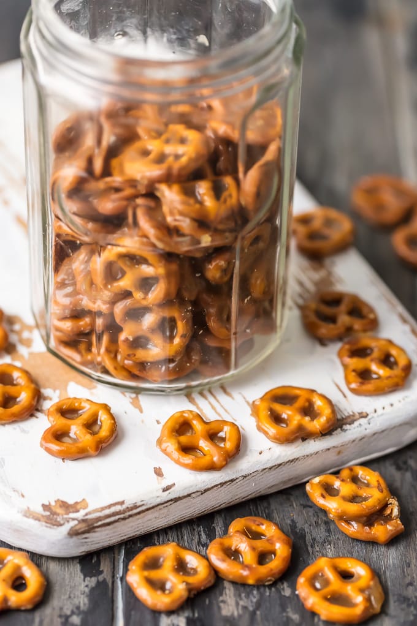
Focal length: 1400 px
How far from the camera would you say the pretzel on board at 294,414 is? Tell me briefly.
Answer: 51.3 centimeters or so.
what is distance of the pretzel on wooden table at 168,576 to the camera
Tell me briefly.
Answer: It's about 48.3 centimeters away.
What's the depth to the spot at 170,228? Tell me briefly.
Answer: The depth is 47.2 centimeters.
